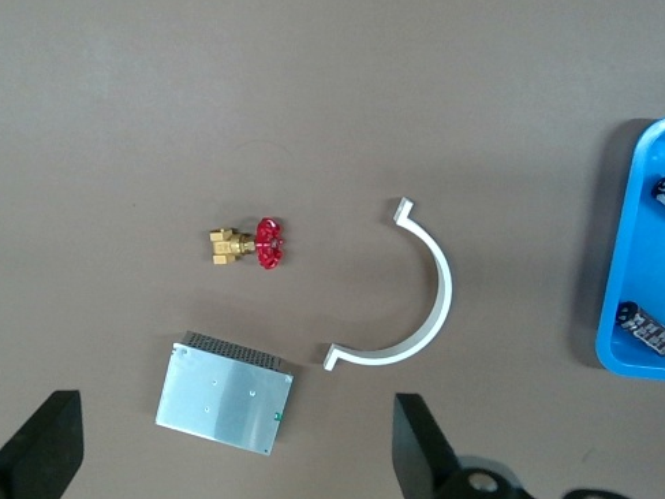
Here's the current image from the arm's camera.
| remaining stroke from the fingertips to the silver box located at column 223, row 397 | 0.38 m |
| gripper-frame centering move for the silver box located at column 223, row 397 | 0.04 m to the left; 0.16 m down |
